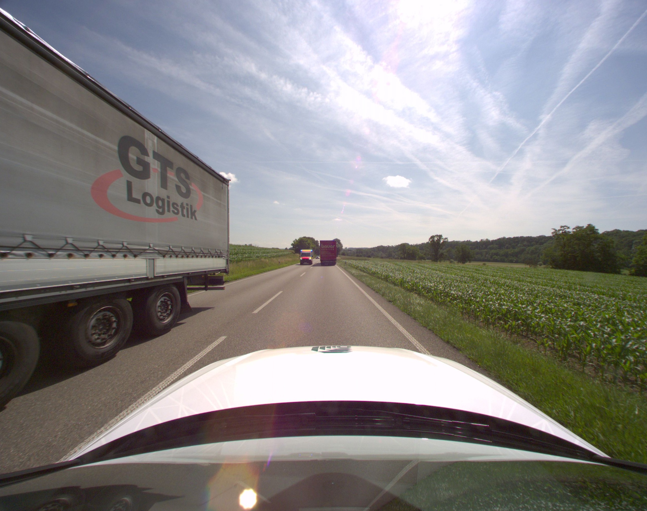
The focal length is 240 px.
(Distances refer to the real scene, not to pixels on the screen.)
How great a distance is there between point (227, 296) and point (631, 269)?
106 metres

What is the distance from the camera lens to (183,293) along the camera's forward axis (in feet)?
18.1

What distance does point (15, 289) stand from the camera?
2555 millimetres

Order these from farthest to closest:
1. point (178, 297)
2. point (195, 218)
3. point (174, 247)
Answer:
1. point (195, 218)
2. point (178, 297)
3. point (174, 247)

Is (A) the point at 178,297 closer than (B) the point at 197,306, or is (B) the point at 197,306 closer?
(A) the point at 178,297

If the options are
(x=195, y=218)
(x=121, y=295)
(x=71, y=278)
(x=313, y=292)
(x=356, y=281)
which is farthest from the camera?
(x=356, y=281)

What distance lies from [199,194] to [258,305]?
3560 mm

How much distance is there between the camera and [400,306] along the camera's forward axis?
278 inches

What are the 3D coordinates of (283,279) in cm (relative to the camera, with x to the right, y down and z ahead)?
(-300, 168, 1642)

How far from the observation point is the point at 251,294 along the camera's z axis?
999 cm

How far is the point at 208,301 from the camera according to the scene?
671 centimetres

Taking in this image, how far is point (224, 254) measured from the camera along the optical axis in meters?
7.55

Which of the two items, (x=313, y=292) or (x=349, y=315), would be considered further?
(x=313, y=292)

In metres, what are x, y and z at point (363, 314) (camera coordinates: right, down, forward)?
(0.91, 1.53, 6.25)

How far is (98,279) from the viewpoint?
11.4 ft

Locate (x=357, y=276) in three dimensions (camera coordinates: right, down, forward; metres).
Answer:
(2.02, 1.53, 16.87)

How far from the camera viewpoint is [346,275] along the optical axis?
1838 centimetres

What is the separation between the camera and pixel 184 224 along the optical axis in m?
5.45

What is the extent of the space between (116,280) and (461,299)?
11.2 m

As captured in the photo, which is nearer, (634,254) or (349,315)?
(349,315)

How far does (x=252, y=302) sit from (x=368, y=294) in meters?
4.26

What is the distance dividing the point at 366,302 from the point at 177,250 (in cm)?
544

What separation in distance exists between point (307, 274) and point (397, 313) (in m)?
14.7
